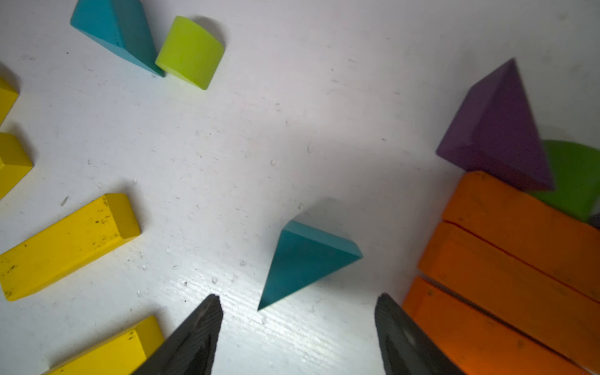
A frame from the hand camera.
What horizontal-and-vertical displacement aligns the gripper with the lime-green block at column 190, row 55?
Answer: Adjust 6.6 centimetres left and 9.7 centimetres up.
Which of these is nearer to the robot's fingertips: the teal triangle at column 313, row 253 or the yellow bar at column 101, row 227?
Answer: The teal triangle is the closer one.
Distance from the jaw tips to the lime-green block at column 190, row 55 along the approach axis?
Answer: 8.2 centimetres ahead.
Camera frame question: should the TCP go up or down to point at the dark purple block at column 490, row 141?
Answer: Move the hand up.
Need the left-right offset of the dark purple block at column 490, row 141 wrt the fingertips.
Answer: Looks like 8.9 centimetres right.
